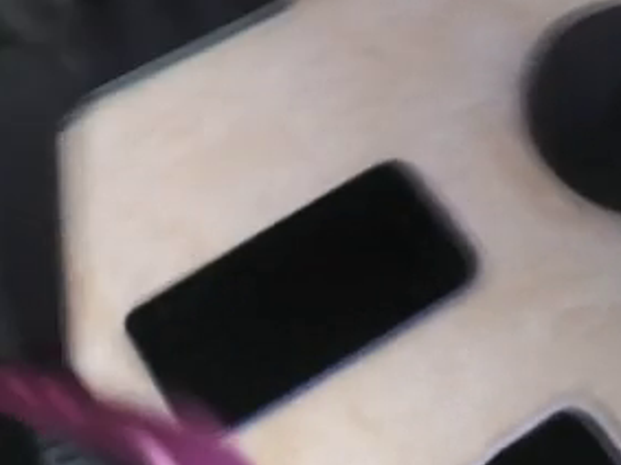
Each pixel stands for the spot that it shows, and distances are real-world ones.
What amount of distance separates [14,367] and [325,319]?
33.5 cm

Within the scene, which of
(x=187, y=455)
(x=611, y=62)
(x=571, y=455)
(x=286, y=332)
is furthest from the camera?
(x=611, y=62)

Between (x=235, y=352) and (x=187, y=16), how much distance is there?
173mm

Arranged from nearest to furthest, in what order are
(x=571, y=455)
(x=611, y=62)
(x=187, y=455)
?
(x=187, y=455) < (x=571, y=455) < (x=611, y=62)

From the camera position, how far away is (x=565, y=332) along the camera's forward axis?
47.5cm

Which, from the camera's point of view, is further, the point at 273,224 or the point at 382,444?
the point at 273,224

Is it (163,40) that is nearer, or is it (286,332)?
(286,332)

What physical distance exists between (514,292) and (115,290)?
0.17 m

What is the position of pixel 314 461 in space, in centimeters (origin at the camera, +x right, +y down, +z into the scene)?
(0.2, 9.4, 45.3)

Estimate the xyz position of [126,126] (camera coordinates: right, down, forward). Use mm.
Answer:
(-87, -50, 521)

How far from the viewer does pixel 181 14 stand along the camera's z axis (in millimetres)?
538

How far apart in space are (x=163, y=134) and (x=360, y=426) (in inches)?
6.52

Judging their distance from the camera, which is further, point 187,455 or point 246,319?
point 246,319

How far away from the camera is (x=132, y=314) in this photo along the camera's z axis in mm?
475

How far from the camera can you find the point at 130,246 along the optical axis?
1.623ft

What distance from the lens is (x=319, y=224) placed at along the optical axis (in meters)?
0.49

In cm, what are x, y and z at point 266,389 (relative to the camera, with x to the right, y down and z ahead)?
(-1.8, 6.5, 46.0)

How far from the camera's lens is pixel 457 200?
50.2 cm

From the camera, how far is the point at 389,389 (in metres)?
0.47

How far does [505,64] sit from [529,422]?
0.573ft

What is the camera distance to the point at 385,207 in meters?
0.49

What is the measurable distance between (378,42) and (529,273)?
13.6 centimetres

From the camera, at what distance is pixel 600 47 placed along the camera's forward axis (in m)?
0.52
